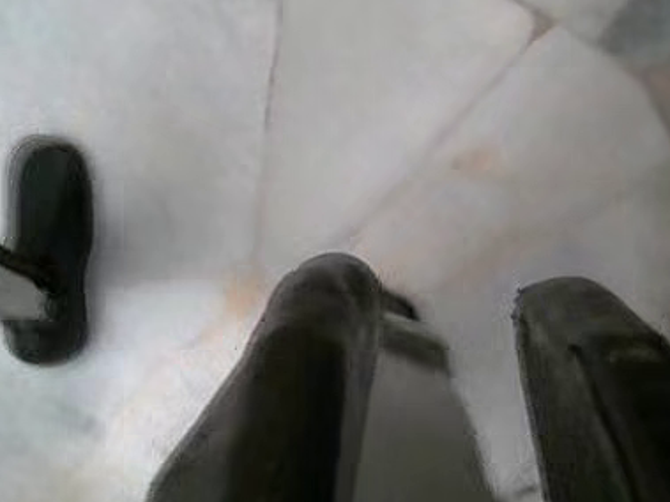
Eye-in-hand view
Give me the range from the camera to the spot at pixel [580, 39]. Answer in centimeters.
~59.6 cm
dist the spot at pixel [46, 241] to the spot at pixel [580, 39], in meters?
~0.484 m
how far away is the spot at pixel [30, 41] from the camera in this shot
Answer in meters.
~0.649 m
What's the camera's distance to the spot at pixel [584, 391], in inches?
~2.6 in
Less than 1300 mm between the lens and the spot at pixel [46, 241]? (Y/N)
Y
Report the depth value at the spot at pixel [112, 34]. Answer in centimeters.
~63.8 cm
